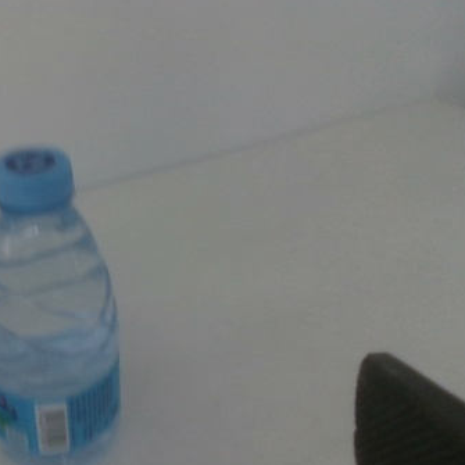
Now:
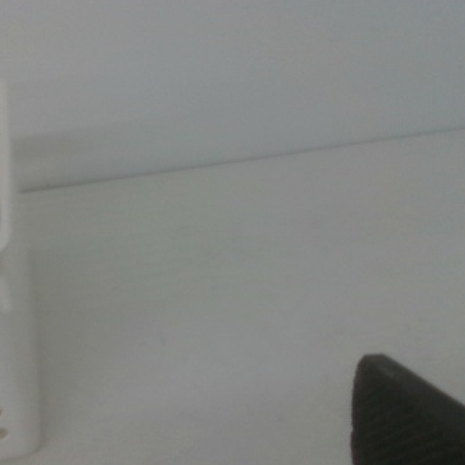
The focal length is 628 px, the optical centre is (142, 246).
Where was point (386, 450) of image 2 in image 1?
on the gripper
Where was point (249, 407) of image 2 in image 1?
out of view
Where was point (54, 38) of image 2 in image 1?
out of view
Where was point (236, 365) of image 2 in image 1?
out of view
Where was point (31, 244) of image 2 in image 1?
out of view
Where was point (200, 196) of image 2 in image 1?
out of view
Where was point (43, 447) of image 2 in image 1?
out of view
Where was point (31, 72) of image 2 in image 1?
out of view
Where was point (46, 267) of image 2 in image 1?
out of view
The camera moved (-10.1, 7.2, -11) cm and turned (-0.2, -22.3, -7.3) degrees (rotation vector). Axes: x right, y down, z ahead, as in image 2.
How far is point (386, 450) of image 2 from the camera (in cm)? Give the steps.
Match in image 1: it moves with the camera, so can't triangulate
Depth ≈ 10.5 cm
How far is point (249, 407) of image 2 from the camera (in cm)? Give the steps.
Match in image 1: out of view, so can't triangulate
Depth ≈ 36.7 cm
